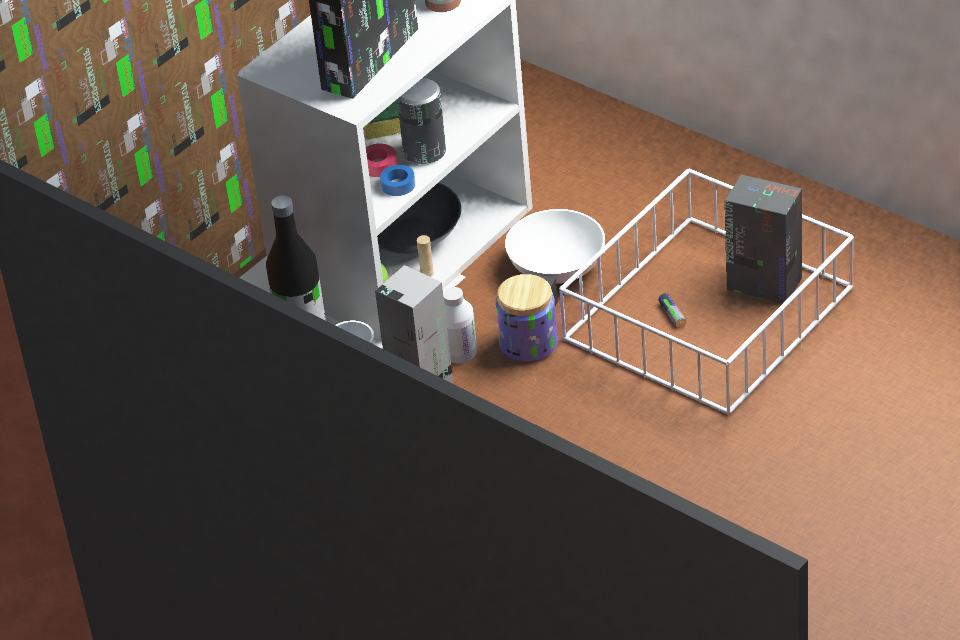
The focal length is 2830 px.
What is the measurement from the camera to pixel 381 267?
437.4cm

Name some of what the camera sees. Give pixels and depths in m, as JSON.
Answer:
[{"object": "can", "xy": [422, 123], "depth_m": 4.247}]

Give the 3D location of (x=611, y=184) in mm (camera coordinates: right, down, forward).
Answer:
(213, -220, 4580)

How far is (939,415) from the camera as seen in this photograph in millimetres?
4123

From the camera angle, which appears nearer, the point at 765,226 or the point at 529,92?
the point at 765,226

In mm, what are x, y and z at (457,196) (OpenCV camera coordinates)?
(-36, -196, 4490)

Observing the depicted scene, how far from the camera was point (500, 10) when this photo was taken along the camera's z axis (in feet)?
13.96

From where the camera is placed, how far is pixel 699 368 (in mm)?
4134

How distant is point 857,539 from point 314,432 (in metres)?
0.79

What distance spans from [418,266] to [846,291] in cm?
66.9

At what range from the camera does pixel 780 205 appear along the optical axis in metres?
4.23

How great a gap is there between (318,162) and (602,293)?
499 millimetres

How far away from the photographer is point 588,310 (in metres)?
4.22

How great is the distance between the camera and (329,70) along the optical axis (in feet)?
13.42

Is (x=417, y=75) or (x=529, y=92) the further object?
(x=529, y=92)

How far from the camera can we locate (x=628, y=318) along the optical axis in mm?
4173

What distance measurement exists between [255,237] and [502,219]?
0.70m

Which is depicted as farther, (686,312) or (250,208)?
(250,208)
